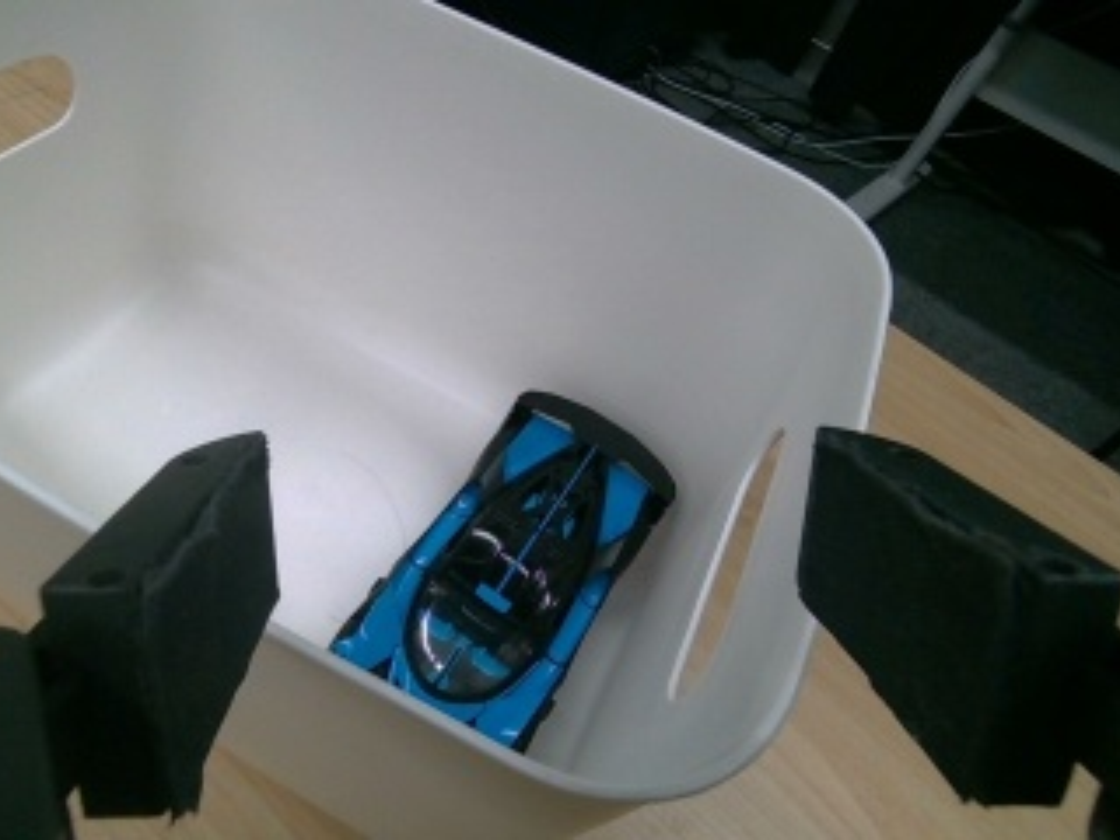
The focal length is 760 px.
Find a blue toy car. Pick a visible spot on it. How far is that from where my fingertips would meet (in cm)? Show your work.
Where the fingertips would meet: pixel (535, 464), depth ~ 11.2 cm
Blue toy car: pixel (467, 624), depth ~ 23.8 cm
Ahead = object depth - fingertip depth = 23.8 - 11.2 = 12.6 cm
Right of the fingertips ~ -1.1 cm
Down from the fingertips ~ 5.8 cm
Distance = sqrt(ahead**2 + right**2 + down**2) = sqrt(12.6**2 + (-1.1)**2 + 5.8**2) = 13.9 cm
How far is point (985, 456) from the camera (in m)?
0.373
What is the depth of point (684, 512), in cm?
27.4
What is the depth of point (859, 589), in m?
0.084
